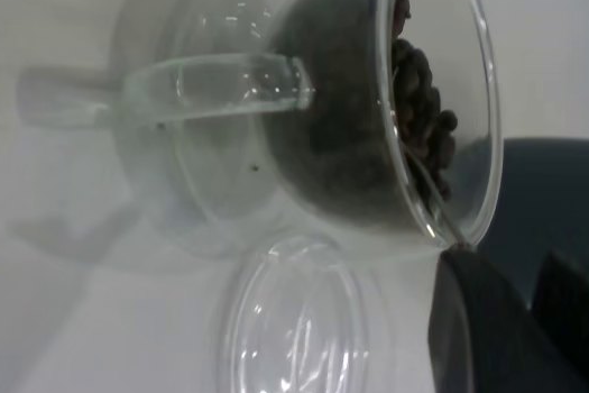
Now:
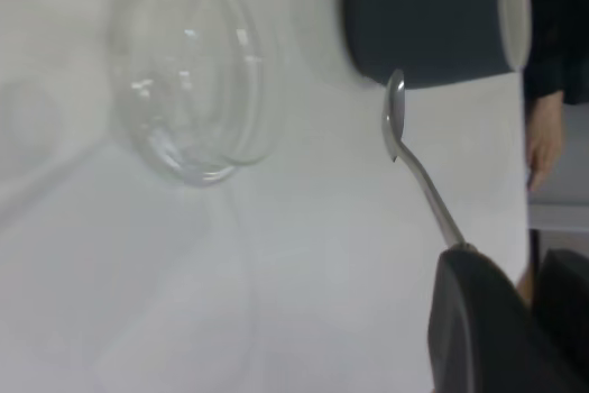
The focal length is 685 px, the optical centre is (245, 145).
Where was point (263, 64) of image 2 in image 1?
[369, 308]
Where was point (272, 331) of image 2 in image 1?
out of view
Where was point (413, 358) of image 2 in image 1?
out of view
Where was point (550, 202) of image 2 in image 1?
out of view
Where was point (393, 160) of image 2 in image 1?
hidden
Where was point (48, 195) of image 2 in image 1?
out of view
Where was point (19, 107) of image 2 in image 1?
out of view
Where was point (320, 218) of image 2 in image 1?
out of view
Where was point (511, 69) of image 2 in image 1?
out of view
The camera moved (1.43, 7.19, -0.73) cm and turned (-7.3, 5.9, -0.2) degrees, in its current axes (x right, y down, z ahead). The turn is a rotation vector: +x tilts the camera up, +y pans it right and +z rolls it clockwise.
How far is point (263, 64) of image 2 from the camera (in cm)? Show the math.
In image 1: (369, 308)
Lens distortion: small
With the camera's turn undone = (369, 308) rotated by (7.3, -5.9, 0.2) degrees = (295, 217)
Disparity in y = 217 - 64 = 153 px
Pixels from centre = 217 - 145 = 72 px
Depth = (focal length * move down - pixels from centre * move ahead) / disparity = (685 * 7.19 - 72 * (-0.73)) / 153 = (4925.15 - (-52.56)) / 153 = 4977.71 / 153 = 32.5 cm
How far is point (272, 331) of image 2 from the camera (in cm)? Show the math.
In image 1: out of view, so can't triangulate
Depth by eye: about 33.4 cm
